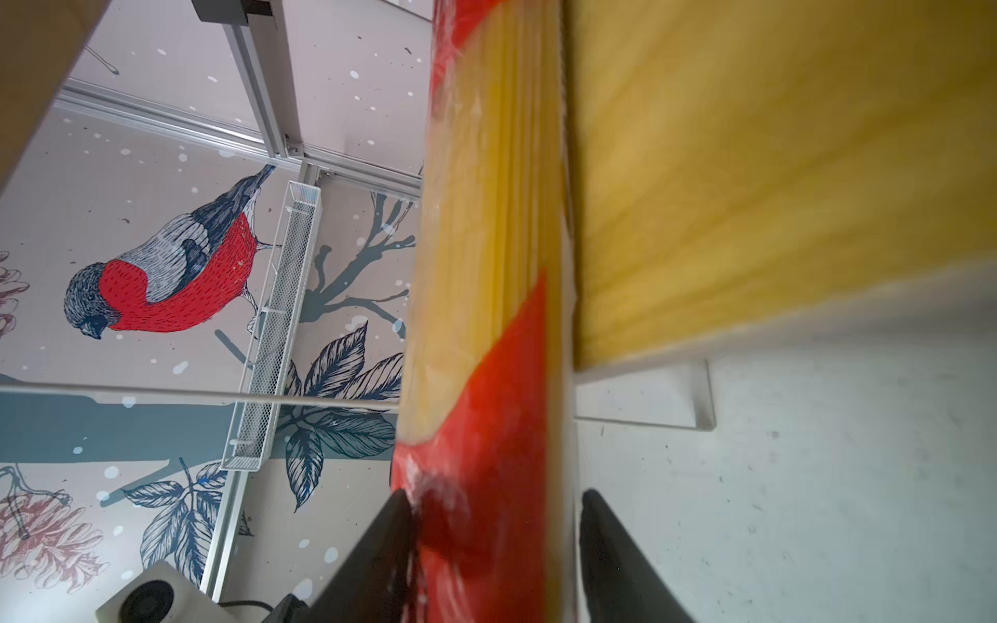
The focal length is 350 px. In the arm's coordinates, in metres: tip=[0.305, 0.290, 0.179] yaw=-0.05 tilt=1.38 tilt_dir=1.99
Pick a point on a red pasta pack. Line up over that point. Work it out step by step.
Red pasta pack: pixel (486, 323)
Spot straight below the gripper: (850, 521)
Gap right in the picture ≈ 0.041 m (measured parallel to the ground, though from here the point appears left of the landing spot)
Gap up in the picture ≈ 0.026 m
Picture right, in the arm's axes = (cos(yaw), sin(yaw)) = (cos(-0.05), sin(-0.05)) = (0.999, -0.050)
Picture up, in the arm's axes = (-sin(yaw), cos(yaw)) = (0.050, 0.999)
Move = gap right × picture right + gap up × picture up = 0.041 × (0.999, -0.050) + 0.026 × (0.050, 0.999) = (0.042, 0.024) m
Target = tip + move = (0.305, 0.290) + (0.042, 0.024) = (0.347, 0.314) m
Distance to move = √(0.042² + 0.024²) = 0.048 m
Lined up before the move (within 0.02 m)? 0.048 ≥ 0.02, so no
